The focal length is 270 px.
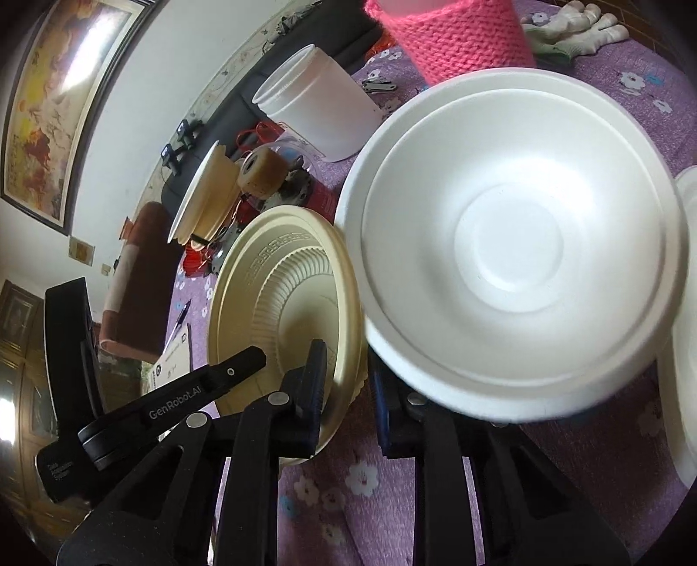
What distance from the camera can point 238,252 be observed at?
6.88 inches

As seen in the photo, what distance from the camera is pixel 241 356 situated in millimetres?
166

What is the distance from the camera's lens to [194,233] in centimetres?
27.6

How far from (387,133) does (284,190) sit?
8.5 centimetres

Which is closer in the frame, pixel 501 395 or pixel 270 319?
pixel 501 395

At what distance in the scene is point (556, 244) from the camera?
0.329 feet

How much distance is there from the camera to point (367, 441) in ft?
0.448

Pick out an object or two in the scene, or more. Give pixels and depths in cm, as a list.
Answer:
- white bowl [514, 244]: 11.6 cm

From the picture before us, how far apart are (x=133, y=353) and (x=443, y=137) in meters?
1.472

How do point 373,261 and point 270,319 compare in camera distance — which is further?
point 270,319

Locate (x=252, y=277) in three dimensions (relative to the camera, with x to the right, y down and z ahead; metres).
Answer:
(-0.065, -0.005, 0.181)

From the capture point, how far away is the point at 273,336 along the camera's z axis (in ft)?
0.607

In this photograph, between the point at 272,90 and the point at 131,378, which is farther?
the point at 131,378

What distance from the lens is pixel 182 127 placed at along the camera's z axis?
1045 millimetres

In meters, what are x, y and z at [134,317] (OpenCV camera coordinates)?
(-1.054, 0.164, 1.033)

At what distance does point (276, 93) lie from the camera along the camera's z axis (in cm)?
17.4

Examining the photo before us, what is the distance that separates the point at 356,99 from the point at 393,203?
14.7 cm

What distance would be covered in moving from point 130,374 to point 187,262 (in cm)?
316.5
